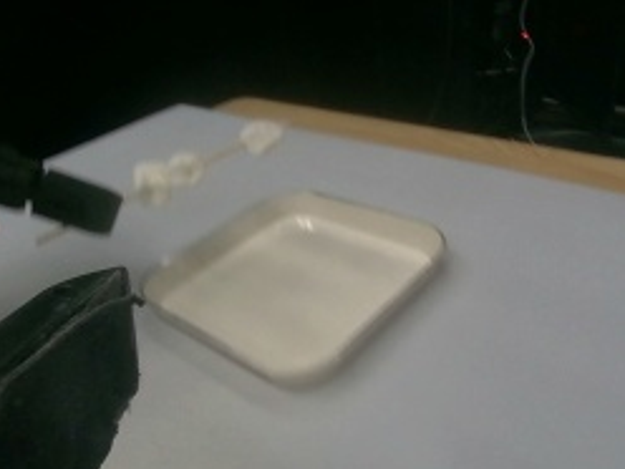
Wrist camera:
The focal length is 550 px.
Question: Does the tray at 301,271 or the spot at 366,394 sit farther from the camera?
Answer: the tray at 301,271

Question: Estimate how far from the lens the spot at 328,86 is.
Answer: 165.9 cm

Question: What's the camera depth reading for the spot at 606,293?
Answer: 29.3 cm

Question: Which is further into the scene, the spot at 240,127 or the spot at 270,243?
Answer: the spot at 240,127

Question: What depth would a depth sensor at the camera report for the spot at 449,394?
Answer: 25.2 cm

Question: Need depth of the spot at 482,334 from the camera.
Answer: 28.2 cm

